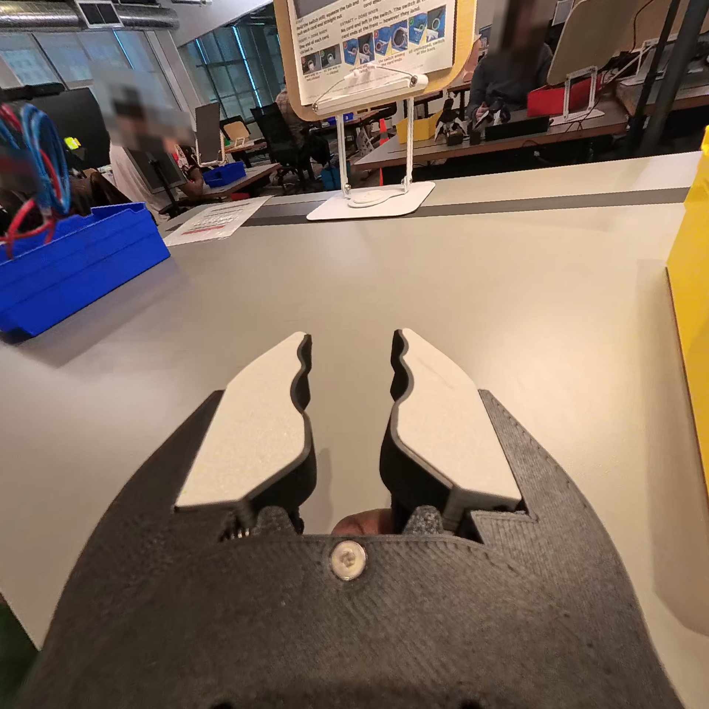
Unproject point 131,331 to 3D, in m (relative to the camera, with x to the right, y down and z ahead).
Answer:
(-0.306, -0.032, 0.407)

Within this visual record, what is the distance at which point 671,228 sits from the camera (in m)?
0.31

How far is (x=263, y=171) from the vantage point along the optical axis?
2.47 metres

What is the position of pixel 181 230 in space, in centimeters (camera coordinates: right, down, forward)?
(-43.3, -30.9, 74.2)

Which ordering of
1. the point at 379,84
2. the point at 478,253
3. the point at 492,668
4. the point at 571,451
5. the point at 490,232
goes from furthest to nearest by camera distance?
1. the point at 379,84
2. the point at 490,232
3. the point at 478,253
4. the point at 571,451
5. the point at 492,668

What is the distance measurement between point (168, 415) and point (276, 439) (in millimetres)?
246

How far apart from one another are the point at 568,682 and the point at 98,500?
0.29 meters

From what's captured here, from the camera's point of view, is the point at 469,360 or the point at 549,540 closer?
the point at 549,540

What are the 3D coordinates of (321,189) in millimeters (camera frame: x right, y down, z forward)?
(-474, -2336, 4215)

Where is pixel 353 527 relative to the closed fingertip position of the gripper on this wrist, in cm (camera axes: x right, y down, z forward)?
(0.1, 10.6, 2.3)

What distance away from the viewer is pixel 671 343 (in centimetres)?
21.1

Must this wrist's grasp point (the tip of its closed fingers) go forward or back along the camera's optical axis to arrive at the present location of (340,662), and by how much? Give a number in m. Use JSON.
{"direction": "back", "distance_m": 0.105}

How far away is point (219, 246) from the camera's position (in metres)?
0.59

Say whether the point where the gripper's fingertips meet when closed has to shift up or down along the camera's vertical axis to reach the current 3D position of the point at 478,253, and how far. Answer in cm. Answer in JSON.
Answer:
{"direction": "up", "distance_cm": 11.4}

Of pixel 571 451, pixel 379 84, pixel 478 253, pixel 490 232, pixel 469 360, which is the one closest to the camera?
pixel 571 451

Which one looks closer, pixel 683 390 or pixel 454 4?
pixel 683 390

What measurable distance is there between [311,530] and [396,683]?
151 millimetres

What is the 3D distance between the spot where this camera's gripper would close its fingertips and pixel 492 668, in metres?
0.12

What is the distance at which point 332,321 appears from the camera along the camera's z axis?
32.2 cm

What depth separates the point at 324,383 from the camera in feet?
0.84

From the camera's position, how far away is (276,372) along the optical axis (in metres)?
0.10

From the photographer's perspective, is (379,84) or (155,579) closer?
(155,579)

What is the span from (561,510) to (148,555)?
8.0 cm

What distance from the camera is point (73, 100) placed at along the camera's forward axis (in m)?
4.42

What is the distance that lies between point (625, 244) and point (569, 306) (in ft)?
0.41

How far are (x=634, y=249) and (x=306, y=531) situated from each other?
391 millimetres

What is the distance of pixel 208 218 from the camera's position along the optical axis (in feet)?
2.56
